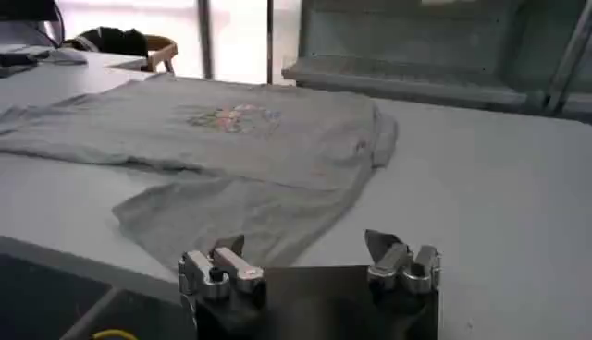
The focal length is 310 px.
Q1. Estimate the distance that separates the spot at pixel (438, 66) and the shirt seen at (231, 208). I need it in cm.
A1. about 143.4 cm

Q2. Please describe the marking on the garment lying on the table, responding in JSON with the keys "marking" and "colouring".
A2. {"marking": "printed design", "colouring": "multicoloured"}

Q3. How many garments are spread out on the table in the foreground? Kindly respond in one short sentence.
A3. There is one garment spread out on the table.

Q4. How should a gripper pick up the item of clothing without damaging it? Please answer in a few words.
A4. Pinch an edge gently and lift slowly.

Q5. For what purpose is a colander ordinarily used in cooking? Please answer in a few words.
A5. Draining or rinsing food.

